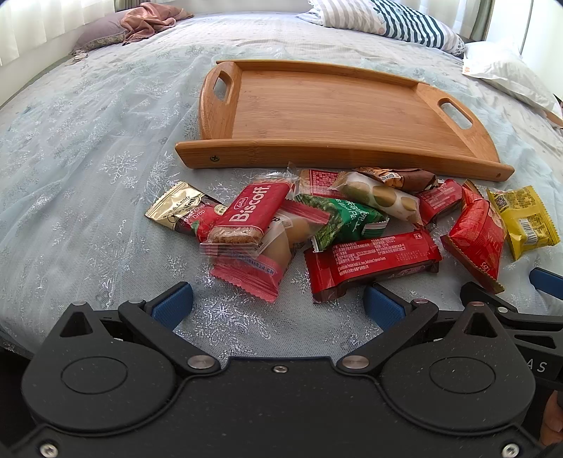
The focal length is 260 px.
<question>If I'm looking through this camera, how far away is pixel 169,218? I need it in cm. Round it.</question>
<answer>16 centimeters.</answer>
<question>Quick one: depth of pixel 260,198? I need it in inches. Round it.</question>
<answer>6 inches.</answer>
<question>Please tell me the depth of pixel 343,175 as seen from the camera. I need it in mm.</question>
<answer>185 millimeters.</answer>
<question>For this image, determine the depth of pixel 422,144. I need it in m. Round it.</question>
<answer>0.26 meters.</answer>
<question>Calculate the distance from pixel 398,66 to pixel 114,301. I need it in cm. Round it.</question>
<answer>65 centimeters.</answer>
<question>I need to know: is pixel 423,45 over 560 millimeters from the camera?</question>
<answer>Yes.</answer>
